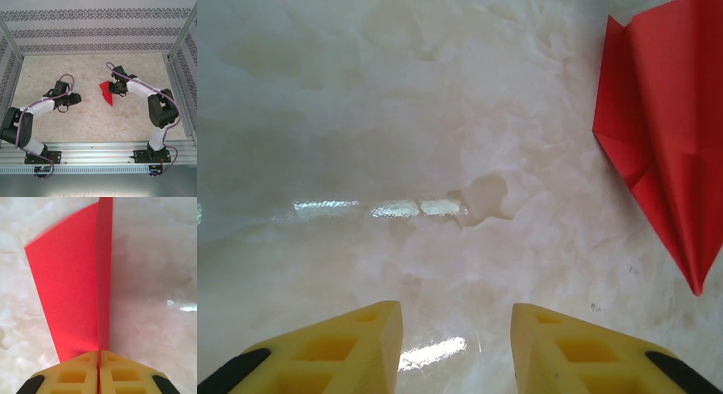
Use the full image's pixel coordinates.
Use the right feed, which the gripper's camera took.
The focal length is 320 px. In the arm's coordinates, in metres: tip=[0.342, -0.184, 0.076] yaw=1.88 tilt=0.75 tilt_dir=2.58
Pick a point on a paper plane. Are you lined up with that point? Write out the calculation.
Paper plane: pixel (665, 138)
Going straight down, the gripper lands at: (374, 273)
Error right in the picture ≈ 0.189 m
Error up in the picture ≈ 0.077 m
Picture right, in the arm's axes = (cos(yaw), sin(yaw)) = (cos(1.88), sin(1.88)) = (-0.304, 0.953)
Picture up, in the arm's axes = (-sin(yaw), cos(yaw)) = (-0.953, -0.304)
Move = error right × picture right + error up × picture up = 0.189 × (-0.304, 0.953) + 0.077 × (-0.953, -0.304) = (-0.131, 0.157) m
Goal = tip + move = (0.342, -0.184) + (-0.131, 0.157) = (0.211, -0.027) m
Length of the move = √((-0.131)² + 0.157²) = 0.204 m
Lined up (within 0.02 m)? 0.204 ≥ 0.02, so no
